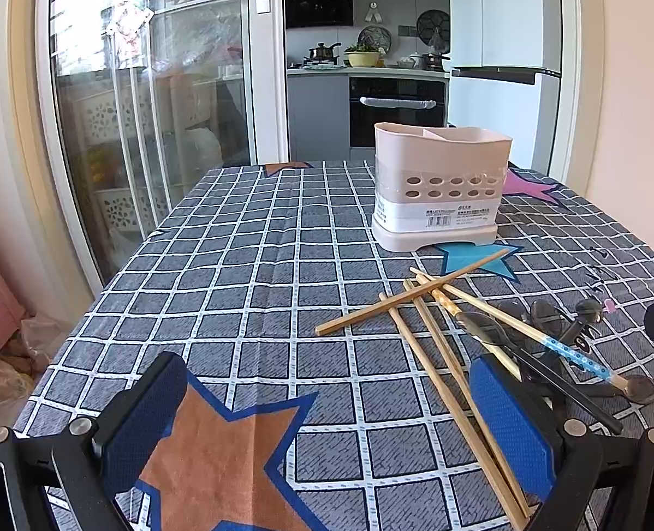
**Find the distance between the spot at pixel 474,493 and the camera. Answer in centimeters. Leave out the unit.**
14.2

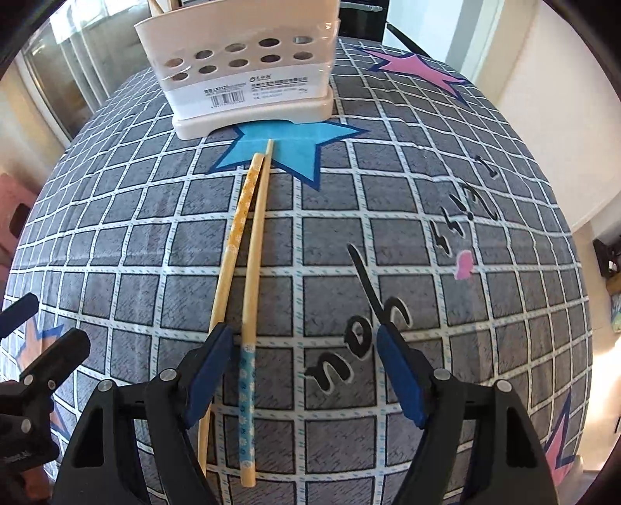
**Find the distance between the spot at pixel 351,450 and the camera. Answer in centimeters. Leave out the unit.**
9.7

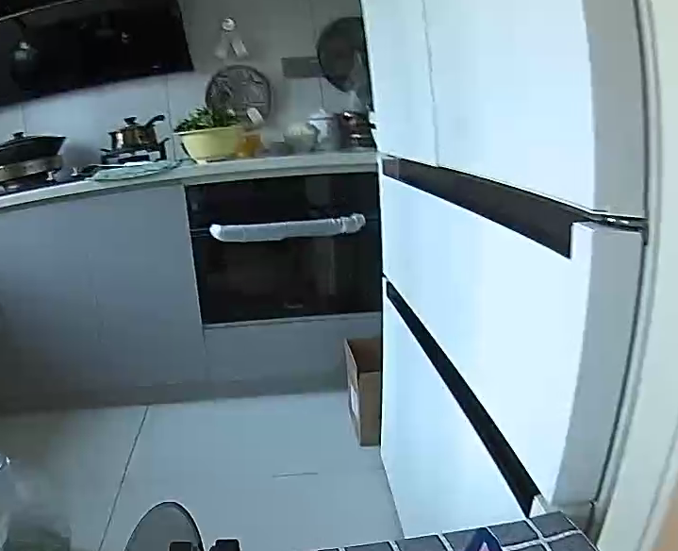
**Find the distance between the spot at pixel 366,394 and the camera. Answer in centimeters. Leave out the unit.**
158.2

